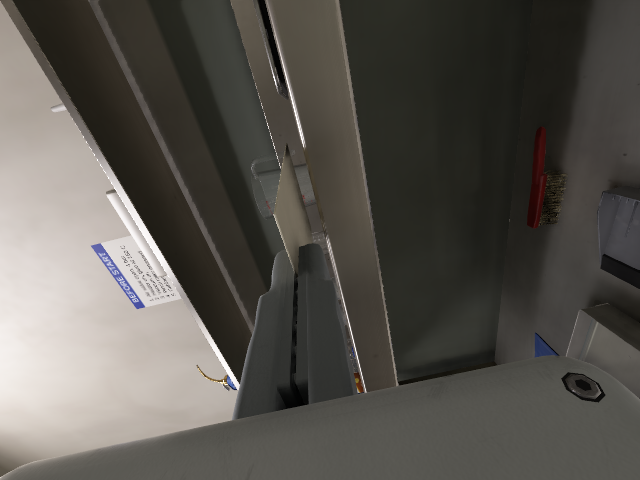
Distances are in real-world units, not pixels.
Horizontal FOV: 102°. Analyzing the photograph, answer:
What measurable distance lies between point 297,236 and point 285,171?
4.0 cm

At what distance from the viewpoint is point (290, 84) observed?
157mm

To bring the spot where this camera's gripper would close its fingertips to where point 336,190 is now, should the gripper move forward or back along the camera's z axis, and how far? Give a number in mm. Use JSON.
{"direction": "forward", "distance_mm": 41}

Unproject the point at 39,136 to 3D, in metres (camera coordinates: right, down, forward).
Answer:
(-0.816, -0.301, 0.756)

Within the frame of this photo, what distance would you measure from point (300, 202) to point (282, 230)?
3.91 inches

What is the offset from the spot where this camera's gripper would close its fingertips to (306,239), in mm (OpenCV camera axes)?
(1, -4, 24)

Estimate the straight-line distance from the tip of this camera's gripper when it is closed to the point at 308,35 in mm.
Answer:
119

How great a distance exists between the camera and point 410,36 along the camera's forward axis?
708 mm

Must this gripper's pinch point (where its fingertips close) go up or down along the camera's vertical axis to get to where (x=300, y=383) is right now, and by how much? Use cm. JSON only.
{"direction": "down", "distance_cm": 3.0}

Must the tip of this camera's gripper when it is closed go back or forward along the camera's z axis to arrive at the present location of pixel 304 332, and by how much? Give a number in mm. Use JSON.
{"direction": "back", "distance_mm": 70}

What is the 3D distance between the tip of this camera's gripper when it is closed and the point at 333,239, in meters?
0.062

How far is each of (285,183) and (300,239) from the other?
3.0 cm

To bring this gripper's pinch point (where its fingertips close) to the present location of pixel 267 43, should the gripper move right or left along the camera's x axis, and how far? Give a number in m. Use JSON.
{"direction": "left", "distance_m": 0.051}

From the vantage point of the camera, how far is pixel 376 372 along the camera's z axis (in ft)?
0.915

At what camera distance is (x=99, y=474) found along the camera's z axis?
0.042 m

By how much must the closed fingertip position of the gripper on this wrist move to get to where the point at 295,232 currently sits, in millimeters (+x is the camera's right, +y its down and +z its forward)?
(-2, -8, -19)

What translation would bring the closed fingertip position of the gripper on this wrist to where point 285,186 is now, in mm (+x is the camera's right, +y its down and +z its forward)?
(-8, -31, -16)

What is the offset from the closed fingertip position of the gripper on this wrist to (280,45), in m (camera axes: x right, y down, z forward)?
(-0.013, -0.115, 0.002)

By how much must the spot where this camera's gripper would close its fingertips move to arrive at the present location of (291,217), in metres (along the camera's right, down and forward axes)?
(-0.004, -0.015, -0.021)

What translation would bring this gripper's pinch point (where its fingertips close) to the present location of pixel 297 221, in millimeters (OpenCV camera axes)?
(-3, -14, -1)
